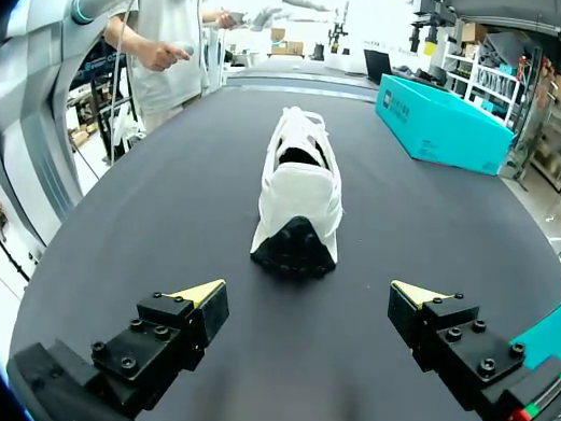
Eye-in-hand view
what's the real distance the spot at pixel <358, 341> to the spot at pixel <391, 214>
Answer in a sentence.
distance from the spot at pixel <358, 341> to the spot at pixel <391, 214> is roughly 0.19 m

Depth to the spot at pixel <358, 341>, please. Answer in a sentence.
In camera coordinates, the spot at pixel <358, 341> has a depth of 0.17 m.

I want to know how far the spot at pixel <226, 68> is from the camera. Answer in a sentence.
The estimated depth of the spot at pixel <226, 68> from the camera is 2.34 m.

